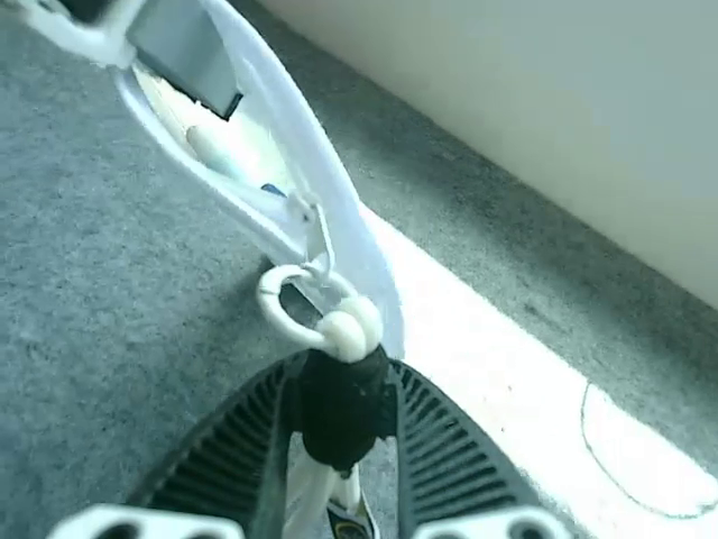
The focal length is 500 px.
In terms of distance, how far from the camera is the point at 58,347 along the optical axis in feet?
0.892

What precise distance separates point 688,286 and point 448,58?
0.285 meters

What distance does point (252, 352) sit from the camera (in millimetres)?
296

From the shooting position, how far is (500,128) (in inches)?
18.13

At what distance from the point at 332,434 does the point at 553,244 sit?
0.346m

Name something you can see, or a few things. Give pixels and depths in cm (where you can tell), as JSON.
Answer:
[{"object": "pale wall", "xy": [561, 101], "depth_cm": 41.3}, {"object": "ring", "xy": [286, 301]}]

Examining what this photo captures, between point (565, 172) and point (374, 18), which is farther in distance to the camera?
point (374, 18)

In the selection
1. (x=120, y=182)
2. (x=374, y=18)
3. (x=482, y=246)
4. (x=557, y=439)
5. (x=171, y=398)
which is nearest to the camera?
(x=171, y=398)

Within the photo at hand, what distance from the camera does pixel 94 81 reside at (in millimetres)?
427

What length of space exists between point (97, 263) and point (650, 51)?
39.4 cm

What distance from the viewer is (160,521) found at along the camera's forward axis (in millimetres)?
70

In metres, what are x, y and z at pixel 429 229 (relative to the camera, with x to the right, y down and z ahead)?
(0.045, -0.032, 0.397)

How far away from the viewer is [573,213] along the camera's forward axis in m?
0.454

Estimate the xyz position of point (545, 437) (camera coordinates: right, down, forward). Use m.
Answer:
(0.103, 0.099, 0.301)

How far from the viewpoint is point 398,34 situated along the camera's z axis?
48.3 cm

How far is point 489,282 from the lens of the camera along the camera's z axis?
374 millimetres

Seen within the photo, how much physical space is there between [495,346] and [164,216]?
0.241m

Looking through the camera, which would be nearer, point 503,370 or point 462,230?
point 503,370
